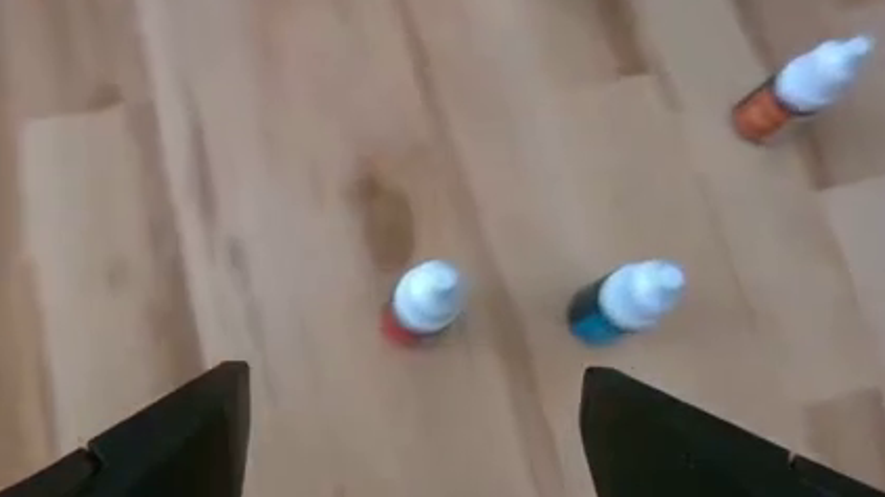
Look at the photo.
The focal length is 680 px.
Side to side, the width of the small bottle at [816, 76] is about 1.7 centimeters.
